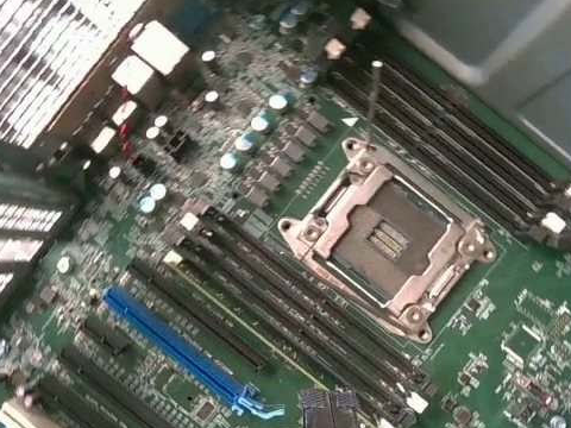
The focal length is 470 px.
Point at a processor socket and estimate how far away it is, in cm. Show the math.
Pixel: (384, 238)
Endpoints: (327, 192), (450, 289)
Span in the image = sqrt((450 - 327)^2 + (289 - 192)^2) = 157 px
Actual span ≈ 8.3 cm
Distance from the camera = focal length * actual span / span in the image = 470 * 8.3 / 157 = 24.8 cm
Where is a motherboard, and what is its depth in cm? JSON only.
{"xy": [270, 246], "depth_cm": 25.5}
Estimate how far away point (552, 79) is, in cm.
20.5
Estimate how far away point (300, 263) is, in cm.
25.4
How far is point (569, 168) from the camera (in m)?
0.250
